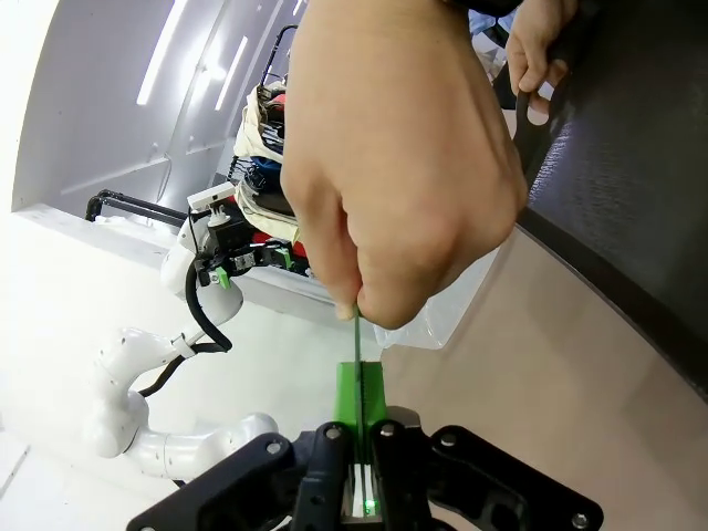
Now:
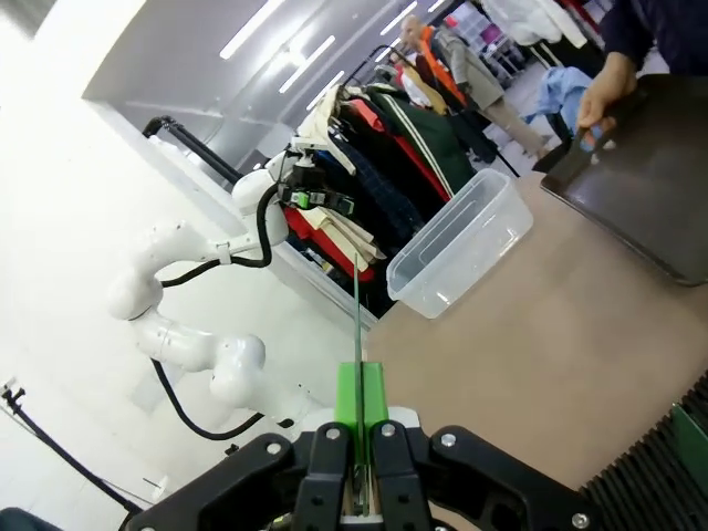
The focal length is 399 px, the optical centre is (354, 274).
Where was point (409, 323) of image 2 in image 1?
[418, 352]
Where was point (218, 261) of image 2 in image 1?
[181, 357]
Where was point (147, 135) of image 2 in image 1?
[91, 218]
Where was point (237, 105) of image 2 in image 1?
[178, 142]
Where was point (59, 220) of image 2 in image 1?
[44, 336]
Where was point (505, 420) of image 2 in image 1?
hidden
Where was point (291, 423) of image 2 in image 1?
hidden
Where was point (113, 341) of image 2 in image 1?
hidden
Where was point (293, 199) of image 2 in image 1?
[213, 281]
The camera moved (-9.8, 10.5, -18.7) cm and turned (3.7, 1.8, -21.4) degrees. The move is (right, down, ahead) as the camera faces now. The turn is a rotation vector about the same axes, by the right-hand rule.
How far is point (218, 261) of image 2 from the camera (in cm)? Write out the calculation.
Same point in image 1: (181, 357)
Lens distortion: too large to triangulate
Estimated depth ≈ 94.1 cm
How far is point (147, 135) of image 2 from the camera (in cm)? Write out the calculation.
Same point in image 1: (91, 218)
Lens distortion: too large to triangulate
Estimated depth ≈ 202.7 cm
